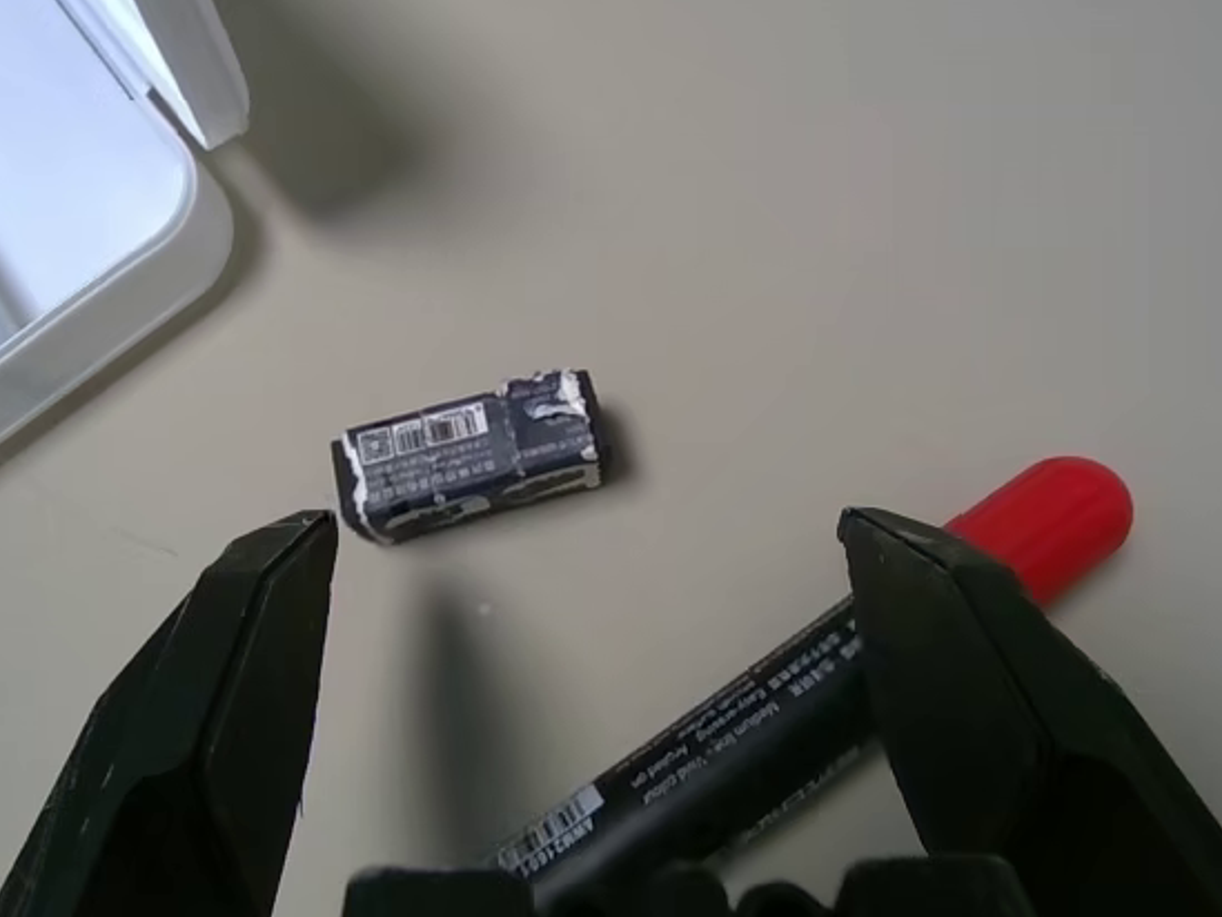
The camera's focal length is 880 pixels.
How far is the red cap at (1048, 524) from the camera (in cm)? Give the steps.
Actual size ≈ 1.7 cm
Opposite edges: (1014, 478), (1085, 573)
Apparent size = √((1085 − 1014)² + (573 − 478)²) = 119 px
Depth = focal length × actual size ÷ apparent size = 880 × 1.7 ÷ 119 = 12.6 cm
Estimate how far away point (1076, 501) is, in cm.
12.6
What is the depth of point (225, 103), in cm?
13.8
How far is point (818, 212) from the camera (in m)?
0.149
